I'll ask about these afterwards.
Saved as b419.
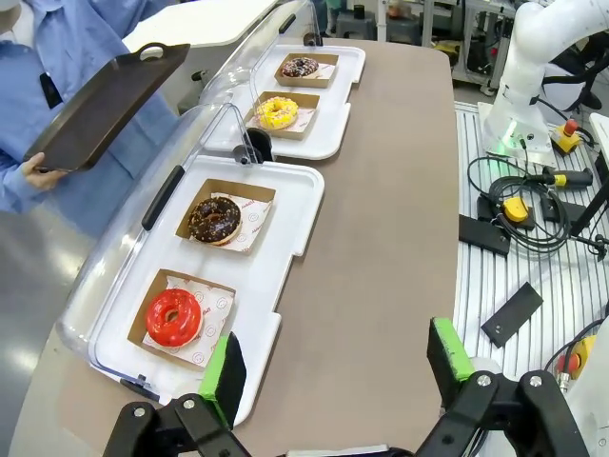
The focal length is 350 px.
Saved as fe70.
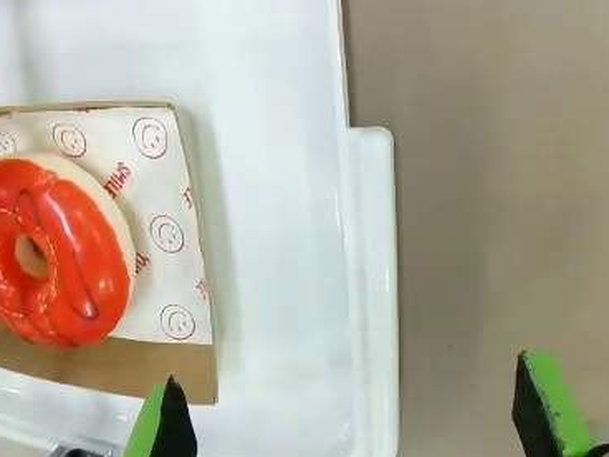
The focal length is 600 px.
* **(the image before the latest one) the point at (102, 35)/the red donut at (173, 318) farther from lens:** The point at (102, 35)
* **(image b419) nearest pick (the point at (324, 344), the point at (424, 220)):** The point at (324, 344)
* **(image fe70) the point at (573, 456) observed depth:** 0.100 m
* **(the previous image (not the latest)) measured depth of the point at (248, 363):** 0.449 m
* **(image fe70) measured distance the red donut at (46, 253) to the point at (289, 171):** 0.107 m
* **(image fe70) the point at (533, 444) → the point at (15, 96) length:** 0.242 m
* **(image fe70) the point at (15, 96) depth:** 0.243 m
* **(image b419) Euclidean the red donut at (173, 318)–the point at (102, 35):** 0.626 m
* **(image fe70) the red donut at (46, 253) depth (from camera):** 0.235 m
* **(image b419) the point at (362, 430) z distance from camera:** 0.400 m
